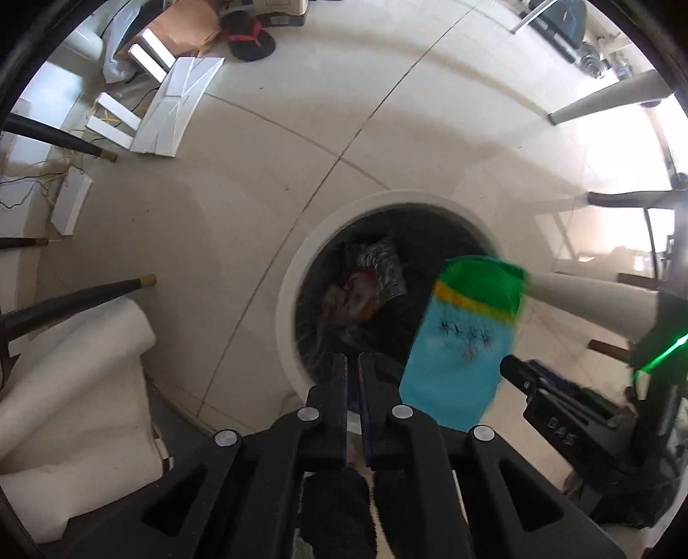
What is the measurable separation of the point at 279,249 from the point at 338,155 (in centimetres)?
19.7

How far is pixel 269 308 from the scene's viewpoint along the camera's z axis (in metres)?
0.457

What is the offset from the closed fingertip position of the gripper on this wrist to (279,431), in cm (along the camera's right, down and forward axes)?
(-1.8, 0.4, -6.6)

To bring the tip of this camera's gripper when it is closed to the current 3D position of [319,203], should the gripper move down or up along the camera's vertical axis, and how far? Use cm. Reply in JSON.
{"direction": "up", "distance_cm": 18.9}

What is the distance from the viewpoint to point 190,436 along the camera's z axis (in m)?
0.486

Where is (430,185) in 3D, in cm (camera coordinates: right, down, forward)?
(16.1, -20.4, 45.5)

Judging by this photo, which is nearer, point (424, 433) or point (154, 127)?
point (424, 433)

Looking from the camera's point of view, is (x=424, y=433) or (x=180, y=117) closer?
(x=424, y=433)

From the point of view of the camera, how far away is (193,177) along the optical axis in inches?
15.47

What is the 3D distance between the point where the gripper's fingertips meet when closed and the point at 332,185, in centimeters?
37.4

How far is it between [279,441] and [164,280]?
19.25 inches

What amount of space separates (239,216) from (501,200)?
1.750 feet

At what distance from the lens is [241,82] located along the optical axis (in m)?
0.368

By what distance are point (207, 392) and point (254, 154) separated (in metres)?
0.480

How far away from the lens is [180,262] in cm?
41.7

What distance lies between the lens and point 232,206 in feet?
1.359

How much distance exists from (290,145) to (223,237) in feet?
0.662

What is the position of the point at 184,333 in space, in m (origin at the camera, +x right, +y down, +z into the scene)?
(-0.313, 0.078, 0.441)

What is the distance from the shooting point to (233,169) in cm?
40.2

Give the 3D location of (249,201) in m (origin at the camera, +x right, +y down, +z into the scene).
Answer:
(-0.167, -0.158, 0.417)

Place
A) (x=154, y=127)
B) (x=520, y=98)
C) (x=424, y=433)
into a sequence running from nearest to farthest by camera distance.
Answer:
(x=424, y=433) → (x=154, y=127) → (x=520, y=98)

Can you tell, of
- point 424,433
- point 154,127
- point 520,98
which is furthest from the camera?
point 520,98

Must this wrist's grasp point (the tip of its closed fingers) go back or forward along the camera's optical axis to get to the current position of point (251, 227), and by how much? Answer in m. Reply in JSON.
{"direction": "forward", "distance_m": 0.296}

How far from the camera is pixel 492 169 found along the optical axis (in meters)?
0.467

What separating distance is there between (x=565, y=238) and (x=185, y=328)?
36.86 inches

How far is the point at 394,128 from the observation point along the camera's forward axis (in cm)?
42.7

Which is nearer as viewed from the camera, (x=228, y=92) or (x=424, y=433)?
(x=424, y=433)
